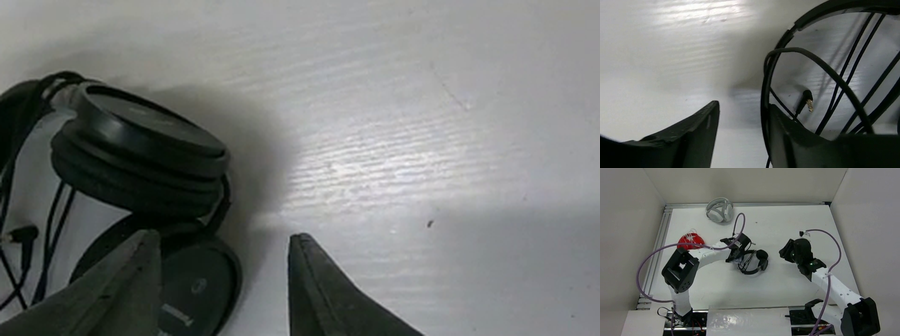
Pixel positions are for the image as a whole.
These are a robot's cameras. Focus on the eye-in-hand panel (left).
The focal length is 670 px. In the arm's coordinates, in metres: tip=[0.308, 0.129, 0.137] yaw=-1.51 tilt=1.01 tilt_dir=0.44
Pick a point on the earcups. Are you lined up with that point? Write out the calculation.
Earcups: pixel (140, 152)
Going straight down, the gripper lands at: (395, 224)
Offset right in the picture: about -0.070 m
Offset up in the picture: about 0.025 m
Picture right, in the arm's axes = (cos(yaw), sin(yaw)) = (cos(-1.51), sin(-1.51)) = (0.061, -0.998)
Picture up, in the arm's axes = (-sin(yaw), cos(yaw)) = (0.998, 0.061)
Move = offset right * picture right + offset up * picture up = -0.070 * (0.061, -0.998) + 0.025 * (0.998, 0.061) = (0.021, 0.071) m
Target = tip + move = (0.308, 0.129) + (0.021, 0.071) = (0.329, 0.200) m
Distance to move = sqrt(0.021^2 + 0.071^2) = 0.074 m
Lined up (within 0.02 m)? 0.074 >= 0.02, so no
